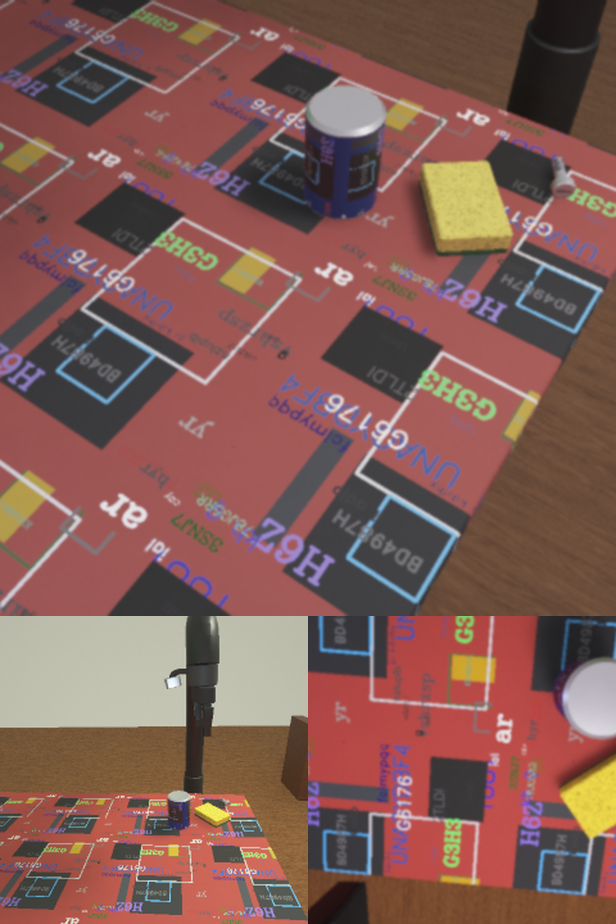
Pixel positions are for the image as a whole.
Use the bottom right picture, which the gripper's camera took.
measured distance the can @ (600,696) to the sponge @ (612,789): 146 mm
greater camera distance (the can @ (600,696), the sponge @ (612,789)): the sponge
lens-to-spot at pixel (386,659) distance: 448 mm
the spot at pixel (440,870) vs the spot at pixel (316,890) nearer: the spot at pixel (440,870)
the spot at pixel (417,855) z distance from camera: 510 mm
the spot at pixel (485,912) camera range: 1331 mm
